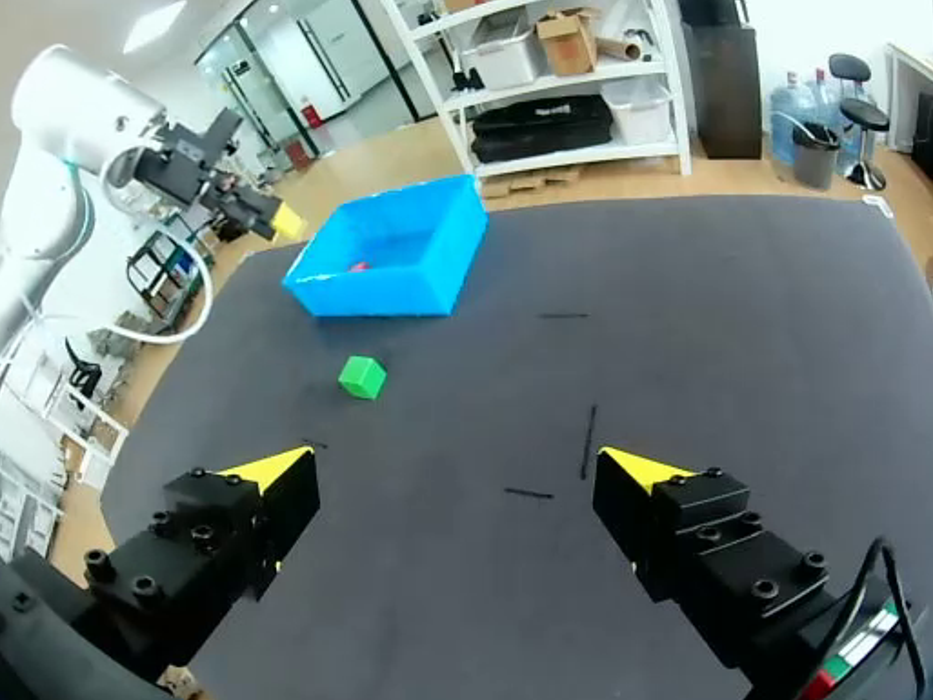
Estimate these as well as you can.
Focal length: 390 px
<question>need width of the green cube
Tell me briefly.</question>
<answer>Best guess: 1.8 inches.</answer>
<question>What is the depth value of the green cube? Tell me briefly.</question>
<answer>The depth is 13.9 inches.</answer>
